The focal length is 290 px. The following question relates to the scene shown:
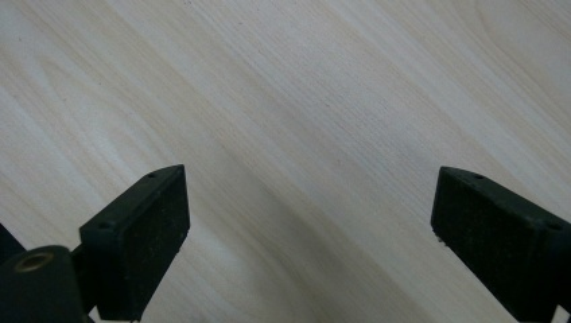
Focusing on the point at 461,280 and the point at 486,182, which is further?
the point at 461,280

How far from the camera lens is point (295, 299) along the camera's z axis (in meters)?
0.137

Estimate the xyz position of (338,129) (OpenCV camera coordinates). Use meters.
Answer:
(0.027, -0.016, 0.146)

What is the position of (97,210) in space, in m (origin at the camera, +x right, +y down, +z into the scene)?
(-0.089, 0.024, 0.138)

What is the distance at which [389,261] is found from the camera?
14.0cm

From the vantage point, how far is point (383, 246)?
0.461ft

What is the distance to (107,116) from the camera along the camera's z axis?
0.143m

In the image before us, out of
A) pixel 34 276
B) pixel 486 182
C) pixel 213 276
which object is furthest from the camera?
pixel 213 276

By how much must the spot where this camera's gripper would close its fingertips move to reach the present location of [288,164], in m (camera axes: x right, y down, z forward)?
(-0.007, -0.005, 0.031)

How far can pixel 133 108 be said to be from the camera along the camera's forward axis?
14.3 cm

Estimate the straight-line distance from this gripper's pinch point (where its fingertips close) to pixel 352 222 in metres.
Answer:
0.044

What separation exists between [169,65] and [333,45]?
0.084 m

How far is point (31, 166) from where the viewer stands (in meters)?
0.139

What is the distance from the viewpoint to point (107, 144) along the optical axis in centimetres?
14.1

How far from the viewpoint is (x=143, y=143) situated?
5.59 inches

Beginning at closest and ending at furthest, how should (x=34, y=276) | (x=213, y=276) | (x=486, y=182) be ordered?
(x=34, y=276) < (x=486, y=182) < (x=213, y=276)

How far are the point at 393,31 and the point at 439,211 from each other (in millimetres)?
105

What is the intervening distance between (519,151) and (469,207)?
0.103 metres

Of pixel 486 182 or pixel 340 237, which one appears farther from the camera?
pixel 340 237

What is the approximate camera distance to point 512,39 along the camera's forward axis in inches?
6.14

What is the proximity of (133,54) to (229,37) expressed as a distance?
0.160ft

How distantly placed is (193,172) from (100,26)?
89mm

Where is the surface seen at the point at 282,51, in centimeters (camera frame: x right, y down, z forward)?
(-0.1, -5.6, 14.9)

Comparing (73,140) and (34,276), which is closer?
(34,276)

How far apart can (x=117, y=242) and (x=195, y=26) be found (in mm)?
124

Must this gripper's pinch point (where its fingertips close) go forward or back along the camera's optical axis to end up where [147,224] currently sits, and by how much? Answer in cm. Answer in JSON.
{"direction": "back", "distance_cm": 4.1}

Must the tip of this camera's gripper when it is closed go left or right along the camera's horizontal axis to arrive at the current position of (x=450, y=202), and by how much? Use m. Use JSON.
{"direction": "right", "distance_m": 0.039}
